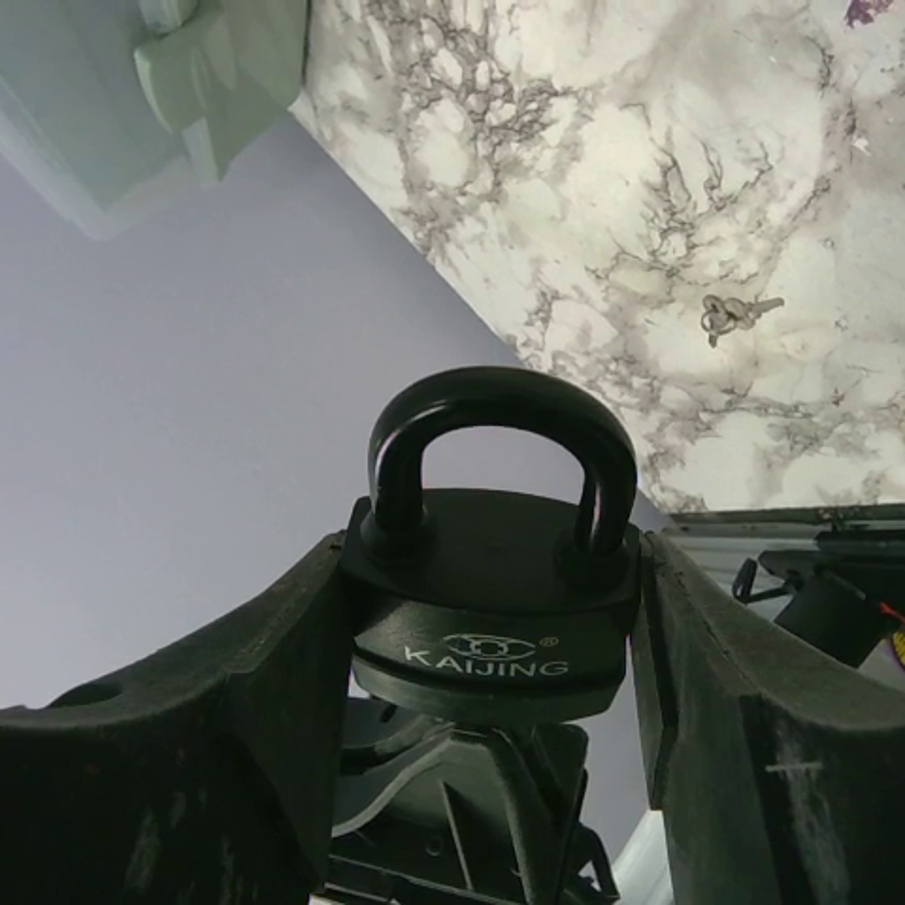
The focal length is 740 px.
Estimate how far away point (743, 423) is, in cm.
48.4
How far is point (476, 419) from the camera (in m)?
0.10
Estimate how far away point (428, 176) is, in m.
0.57
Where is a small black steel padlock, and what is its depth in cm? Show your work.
Pixel: (493, 594)
Edge pixels: (345, 545), (638, 545)
Apparent size = 638 - 345 = 293 px
Actual size ≈ 5.2 cm
Depth = focal length · actual size / apparent size = 740 · 5.2 / 293 = 13.1 cm
